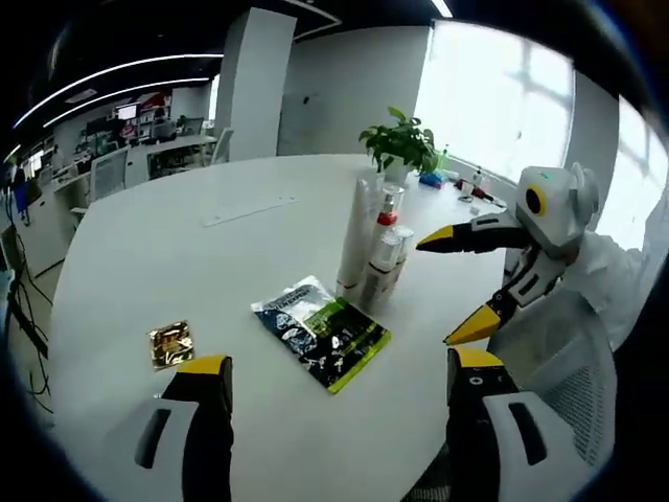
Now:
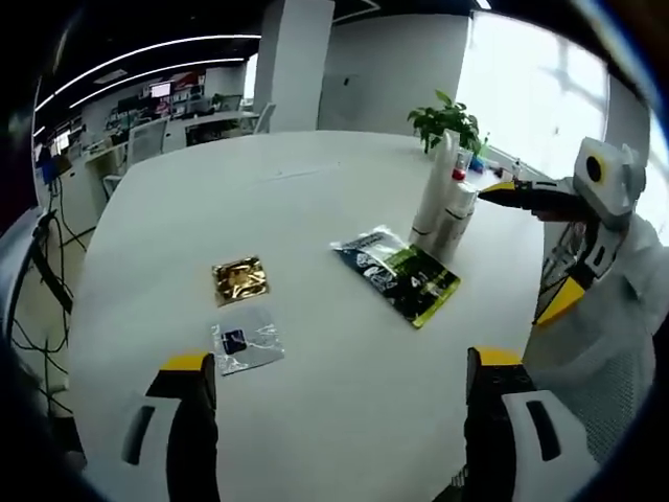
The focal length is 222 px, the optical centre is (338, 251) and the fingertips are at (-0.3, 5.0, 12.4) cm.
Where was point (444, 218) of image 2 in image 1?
[368, 271]
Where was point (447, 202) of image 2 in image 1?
[371, 254]
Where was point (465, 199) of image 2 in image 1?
[390, 250]
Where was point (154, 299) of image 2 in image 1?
[107, 361]
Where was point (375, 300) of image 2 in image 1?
[292, 365]
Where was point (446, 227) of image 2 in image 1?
[372, 281]
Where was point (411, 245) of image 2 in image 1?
[338, 297]
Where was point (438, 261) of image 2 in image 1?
[366, 315]
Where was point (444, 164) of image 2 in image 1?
[363, 214]
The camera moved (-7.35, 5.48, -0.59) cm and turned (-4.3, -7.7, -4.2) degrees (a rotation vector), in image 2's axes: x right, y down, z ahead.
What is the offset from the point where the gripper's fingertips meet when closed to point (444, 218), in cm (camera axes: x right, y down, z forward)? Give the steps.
Same point in image 1: (368, 271)
Lens distortion: too large to triangulate
Depth ≈ 28.2 cm
Right of the camera ≈ 14.8 cm
Down from the camera ≈ -4.6 cm
From the fingertips = (right, down, depth) - fingertips = (14.8, -4.6, 28.2) - (-0.3, 5.0, 12.4) = (15.1, -9.6, 15.8) cm
Between the fingers? no
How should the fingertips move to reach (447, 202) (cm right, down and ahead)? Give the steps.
Same point in image 1: (371, 254)
Lens distortion: too large to triangulate
Depth ≈ 27.4 cm
Right of the camera ≈ 15.0 cm
Down from the camera ≈ -6.7 cm
From the fingertips = (right, down, depth) - fingertips = (15.0, -6.7, 27.4) - (-0.3, 5.0, 12.4) = (15.3, -11.7, 15.0) cm
Between the fingers? no
